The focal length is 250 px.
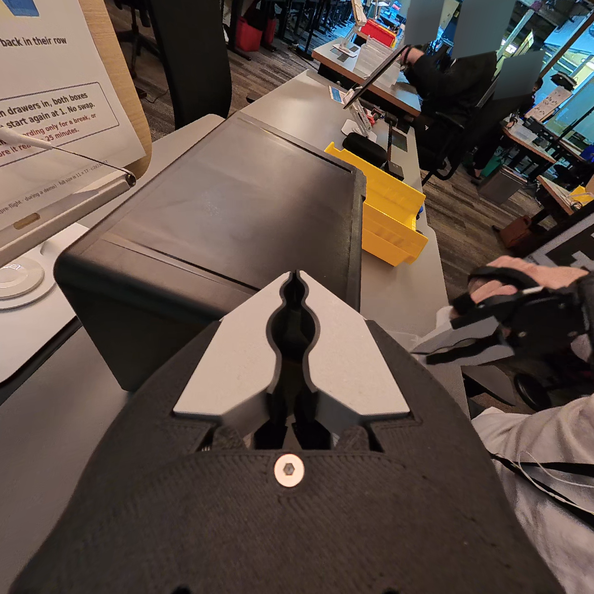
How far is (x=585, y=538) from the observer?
28.5 centimetres

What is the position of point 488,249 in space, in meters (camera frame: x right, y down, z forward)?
(2.058, -0.510, 2.676)

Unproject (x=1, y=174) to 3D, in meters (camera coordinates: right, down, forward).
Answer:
(-0.211, -0.088, 0.178)

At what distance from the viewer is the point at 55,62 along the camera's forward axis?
0.20 m

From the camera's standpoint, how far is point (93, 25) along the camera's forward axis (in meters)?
0.22

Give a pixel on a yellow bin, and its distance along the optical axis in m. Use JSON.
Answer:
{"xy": [392, 221], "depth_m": 0.509}

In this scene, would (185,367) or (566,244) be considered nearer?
(185,367)

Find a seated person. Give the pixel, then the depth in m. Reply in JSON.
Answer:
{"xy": [450, 90], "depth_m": 1.597}

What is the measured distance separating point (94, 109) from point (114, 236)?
0.639ft

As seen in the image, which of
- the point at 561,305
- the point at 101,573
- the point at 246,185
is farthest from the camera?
the point at 561,305

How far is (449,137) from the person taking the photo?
176.7 cm

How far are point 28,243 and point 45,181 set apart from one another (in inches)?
2.19

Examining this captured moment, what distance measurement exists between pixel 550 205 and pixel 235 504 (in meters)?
3.56

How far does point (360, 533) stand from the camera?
42mm

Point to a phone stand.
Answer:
(360, 106)

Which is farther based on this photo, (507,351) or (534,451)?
(534,451)

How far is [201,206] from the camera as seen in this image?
165 millimetres

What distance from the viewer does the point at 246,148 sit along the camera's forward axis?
0.23 m

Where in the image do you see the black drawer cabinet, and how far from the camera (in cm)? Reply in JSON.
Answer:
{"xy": [225, 205], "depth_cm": 17.3}

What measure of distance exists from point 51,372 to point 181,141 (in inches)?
21.44

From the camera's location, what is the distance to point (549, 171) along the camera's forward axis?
15.313 ft
